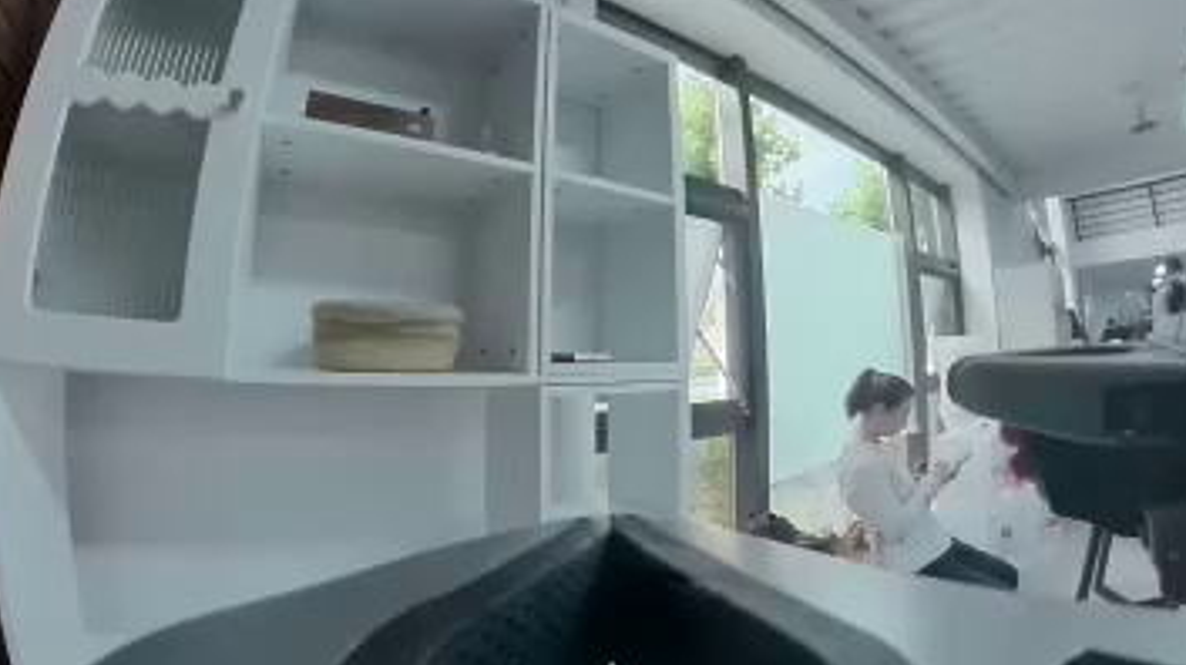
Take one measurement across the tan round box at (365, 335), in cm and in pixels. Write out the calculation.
True size ≈ 19.5 cm
Edge pixels: (314, 335), (458, 335)
Size in the image = 458 - 314 = 144 px
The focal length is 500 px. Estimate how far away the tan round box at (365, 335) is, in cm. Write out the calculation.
Distance from the camera = focal length * true size / size in the image = 500 * 19.5 / 144 = 67.7 cm
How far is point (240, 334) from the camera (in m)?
0.553
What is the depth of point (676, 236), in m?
0.894
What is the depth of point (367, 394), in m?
0.870
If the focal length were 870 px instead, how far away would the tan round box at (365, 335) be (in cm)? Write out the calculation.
Distance from the camera = focal length * true size / size in the image = 870 * 19.5 / 144 = 117.8 cm
